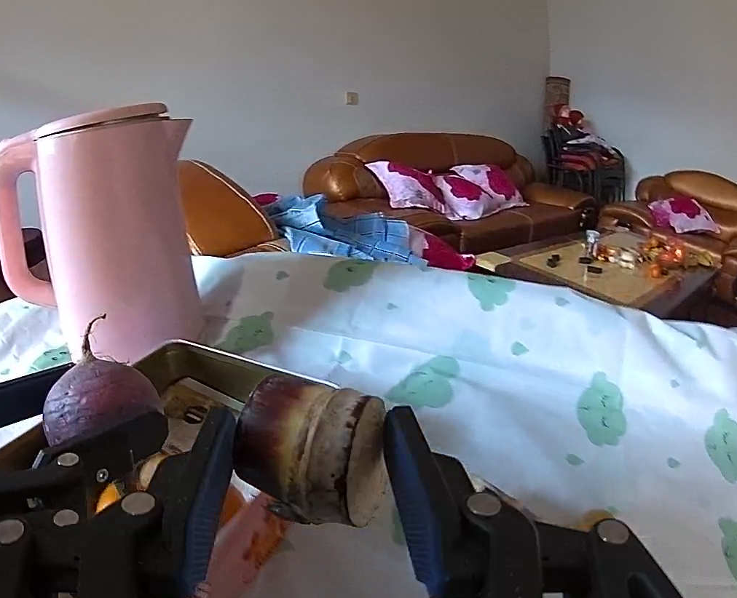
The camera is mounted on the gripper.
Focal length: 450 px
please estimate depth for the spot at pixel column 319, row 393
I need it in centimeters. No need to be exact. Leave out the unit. 11
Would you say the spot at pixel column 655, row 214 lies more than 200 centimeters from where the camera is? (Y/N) Y
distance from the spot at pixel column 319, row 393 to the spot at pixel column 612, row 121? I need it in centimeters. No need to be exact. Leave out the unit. 454
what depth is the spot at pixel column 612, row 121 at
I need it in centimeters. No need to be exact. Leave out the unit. 358
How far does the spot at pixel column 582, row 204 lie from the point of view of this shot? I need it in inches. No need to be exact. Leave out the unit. 123
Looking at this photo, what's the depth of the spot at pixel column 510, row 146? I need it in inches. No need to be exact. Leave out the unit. 138
